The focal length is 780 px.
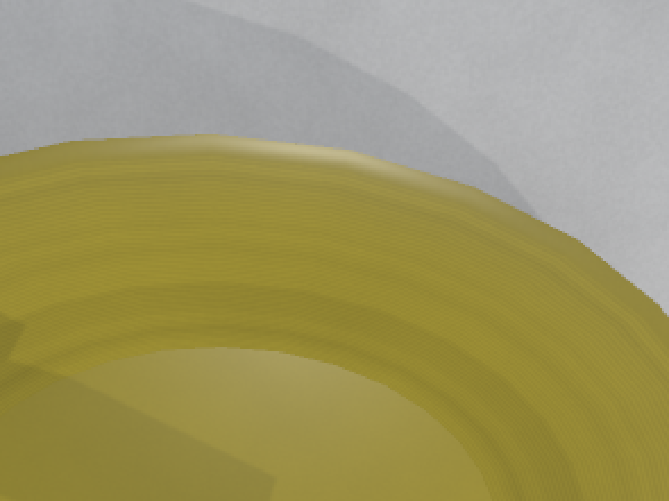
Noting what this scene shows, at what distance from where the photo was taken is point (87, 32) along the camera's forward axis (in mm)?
116

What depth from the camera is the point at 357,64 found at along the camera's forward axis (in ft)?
0.396

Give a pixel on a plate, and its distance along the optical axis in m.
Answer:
(187, 449), 0.148 m

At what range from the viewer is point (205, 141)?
0.103 m

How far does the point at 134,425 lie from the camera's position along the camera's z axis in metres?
0.144

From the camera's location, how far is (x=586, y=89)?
0.410ft

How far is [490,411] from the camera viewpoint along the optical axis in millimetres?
144

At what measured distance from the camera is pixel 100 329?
130 millimetres
